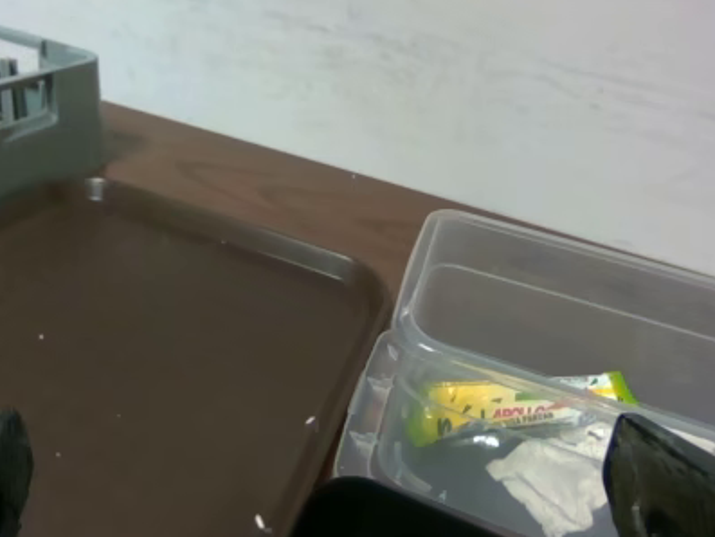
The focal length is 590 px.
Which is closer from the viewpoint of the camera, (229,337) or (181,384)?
(181,384)

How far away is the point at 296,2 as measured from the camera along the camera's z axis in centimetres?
56.9

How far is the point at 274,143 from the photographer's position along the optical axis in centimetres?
64.3

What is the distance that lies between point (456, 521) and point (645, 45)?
1.464 feet

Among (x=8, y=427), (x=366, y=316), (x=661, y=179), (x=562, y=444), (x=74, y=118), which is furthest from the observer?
(x=661, y=179)

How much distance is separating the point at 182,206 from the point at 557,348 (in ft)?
0.981

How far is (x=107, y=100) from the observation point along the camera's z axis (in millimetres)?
675

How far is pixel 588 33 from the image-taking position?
51.8cm

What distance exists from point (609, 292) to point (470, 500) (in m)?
0.140

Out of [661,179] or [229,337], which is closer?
[229,337]

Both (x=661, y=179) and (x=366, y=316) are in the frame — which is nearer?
(x=366, y=316)

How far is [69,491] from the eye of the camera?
0.256m

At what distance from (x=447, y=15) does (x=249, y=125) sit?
0.239 m

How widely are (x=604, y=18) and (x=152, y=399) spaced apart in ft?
1.557

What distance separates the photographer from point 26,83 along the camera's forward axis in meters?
0.420

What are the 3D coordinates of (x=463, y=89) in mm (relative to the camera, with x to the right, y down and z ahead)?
(101, -173, 567)

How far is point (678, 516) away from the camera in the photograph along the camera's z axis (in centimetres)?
8.1

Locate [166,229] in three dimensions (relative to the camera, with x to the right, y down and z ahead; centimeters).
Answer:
(-15.2, -3.1, 45.4)

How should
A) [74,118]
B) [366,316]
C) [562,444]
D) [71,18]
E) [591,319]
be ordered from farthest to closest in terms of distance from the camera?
1. [71,18]
2. [74,118]
3. [366,316]
4. [591,319]
5. [562,444]

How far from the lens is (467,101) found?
57.1 cm

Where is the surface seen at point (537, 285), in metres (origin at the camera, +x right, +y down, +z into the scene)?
(0.103, 0.010, 0.348)

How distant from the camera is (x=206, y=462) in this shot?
0.935ft

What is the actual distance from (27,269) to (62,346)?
0.085 meters
